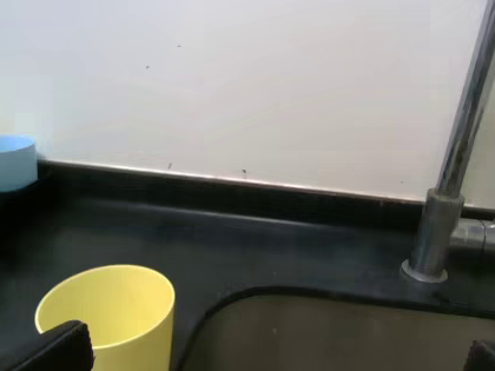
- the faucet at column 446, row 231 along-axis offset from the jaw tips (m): 0.271
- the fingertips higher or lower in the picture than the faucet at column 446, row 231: lower
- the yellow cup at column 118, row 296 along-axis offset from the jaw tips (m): 0.130
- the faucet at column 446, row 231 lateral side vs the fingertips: right
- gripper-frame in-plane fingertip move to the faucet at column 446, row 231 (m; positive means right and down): (0.168, 0.128)
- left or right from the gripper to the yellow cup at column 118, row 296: left
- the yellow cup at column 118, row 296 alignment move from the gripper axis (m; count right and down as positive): (-0.112, 0.099)
